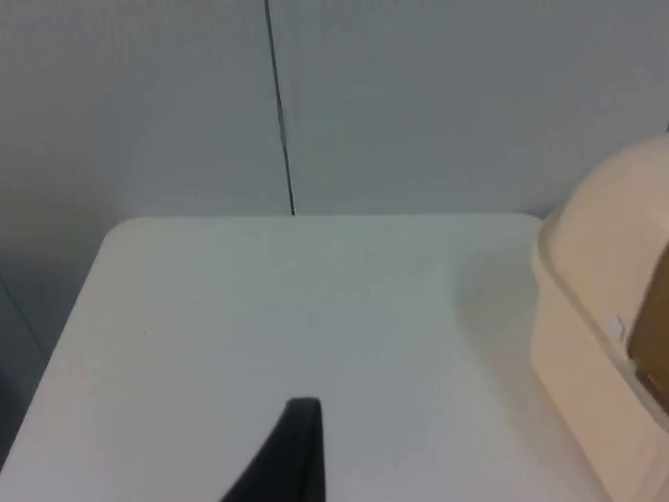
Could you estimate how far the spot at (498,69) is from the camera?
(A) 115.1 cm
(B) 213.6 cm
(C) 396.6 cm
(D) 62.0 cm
D
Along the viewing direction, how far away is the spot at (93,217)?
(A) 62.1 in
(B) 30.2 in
B
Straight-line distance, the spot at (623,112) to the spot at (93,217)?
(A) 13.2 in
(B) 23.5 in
B
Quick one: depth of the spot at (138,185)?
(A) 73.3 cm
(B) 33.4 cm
A
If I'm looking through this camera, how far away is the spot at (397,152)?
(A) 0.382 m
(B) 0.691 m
B
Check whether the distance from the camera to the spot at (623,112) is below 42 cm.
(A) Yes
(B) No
B
